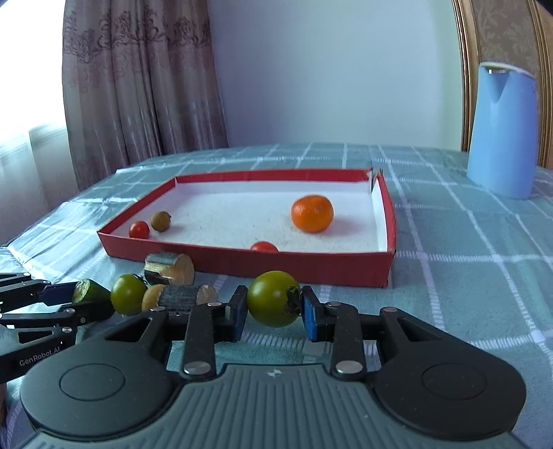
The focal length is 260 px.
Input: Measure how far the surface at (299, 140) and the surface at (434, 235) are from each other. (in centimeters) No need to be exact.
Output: A straight line from the surface at (299, 140) to the surface at (434, 235) would be 109 cm long.
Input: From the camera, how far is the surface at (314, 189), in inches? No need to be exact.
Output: From the lens, the surface at (314, 189) is about 14 in away.
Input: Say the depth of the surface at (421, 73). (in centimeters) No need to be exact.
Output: The depth of the surface at (421, 73) is 78 cm.
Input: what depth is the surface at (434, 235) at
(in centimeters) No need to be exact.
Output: The surface at (434, 235) has a depth from the camera of 24 cm.
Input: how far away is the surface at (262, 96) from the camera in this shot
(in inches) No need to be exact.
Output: The estimated depth of the surface at (262, 96) from the camera is 47 in.
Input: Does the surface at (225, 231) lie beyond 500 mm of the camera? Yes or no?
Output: no
